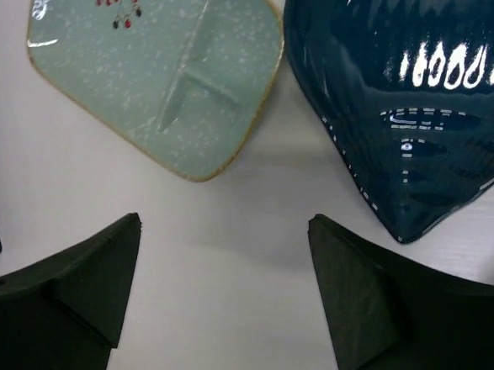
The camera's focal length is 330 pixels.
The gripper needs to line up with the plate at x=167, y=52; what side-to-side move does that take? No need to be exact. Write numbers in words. Left four centimetres
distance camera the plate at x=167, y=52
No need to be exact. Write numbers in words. Twenty-five centimetres
